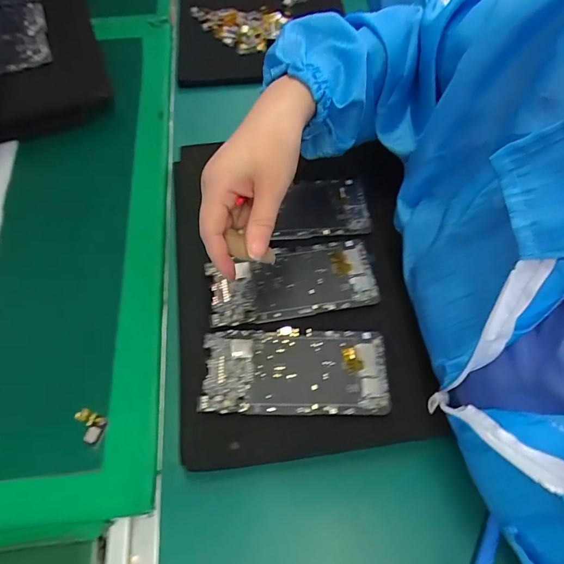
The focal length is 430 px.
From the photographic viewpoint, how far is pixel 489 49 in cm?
27.8

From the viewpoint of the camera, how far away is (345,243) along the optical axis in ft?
1.401

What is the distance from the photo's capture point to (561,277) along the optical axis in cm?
22.2

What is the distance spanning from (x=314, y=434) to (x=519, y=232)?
21.9 centimetres

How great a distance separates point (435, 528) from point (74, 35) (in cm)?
71.4

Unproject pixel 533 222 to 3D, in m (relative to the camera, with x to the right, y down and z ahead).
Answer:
(0.136, -0.032, 0.231)

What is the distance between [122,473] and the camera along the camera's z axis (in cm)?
35.3

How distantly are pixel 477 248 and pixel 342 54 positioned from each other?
0.178 meters

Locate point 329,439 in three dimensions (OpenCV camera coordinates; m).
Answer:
(0.039, 0.129, 0.351)

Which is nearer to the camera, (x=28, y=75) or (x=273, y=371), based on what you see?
(x=273, y=371)

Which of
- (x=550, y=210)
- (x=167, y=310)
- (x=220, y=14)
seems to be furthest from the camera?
(x=220, y=14)

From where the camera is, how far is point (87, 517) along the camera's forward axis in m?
0.338

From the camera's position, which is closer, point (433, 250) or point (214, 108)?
point (433, 250)

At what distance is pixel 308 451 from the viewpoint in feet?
1.141

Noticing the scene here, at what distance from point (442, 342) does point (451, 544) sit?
216 millimetres

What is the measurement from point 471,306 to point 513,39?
17.1 centimetres

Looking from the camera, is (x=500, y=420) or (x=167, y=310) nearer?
(x=500, y=420)

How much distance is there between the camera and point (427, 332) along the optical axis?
347 mm

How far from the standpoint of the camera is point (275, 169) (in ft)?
0.999

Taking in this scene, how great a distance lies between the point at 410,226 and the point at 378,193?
0.132 meters

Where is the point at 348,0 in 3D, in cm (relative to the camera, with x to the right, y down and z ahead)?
(11.0, -46.4, 70.6)

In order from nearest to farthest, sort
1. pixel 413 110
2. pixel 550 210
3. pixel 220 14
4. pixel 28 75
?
pixel 550 210 < pixel 413 110 < pixel 28 75 < pixel 220 14

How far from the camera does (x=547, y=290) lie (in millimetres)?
228
